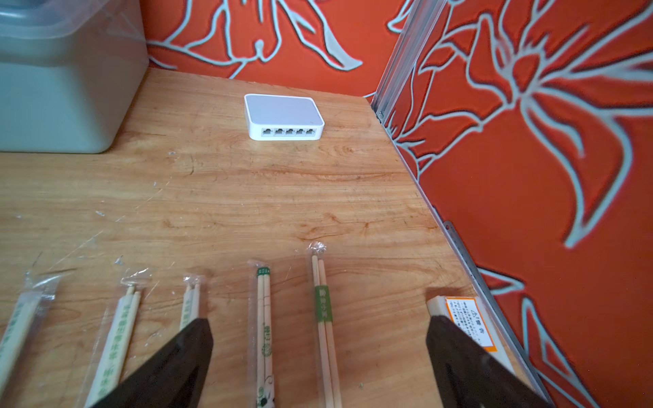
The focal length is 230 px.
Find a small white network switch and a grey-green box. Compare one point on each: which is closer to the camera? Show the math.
Small white network switch: pixel (282, 118), depth ≈ 31.0 cm
Grey-green box: pixel (73, 50), depth ≈ 16.5 cm
Depths: 16.5 < 31.0
Closer to the camera: grey-green box
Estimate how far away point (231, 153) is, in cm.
27.9
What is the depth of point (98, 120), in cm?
20.8
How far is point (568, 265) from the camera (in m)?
0.230
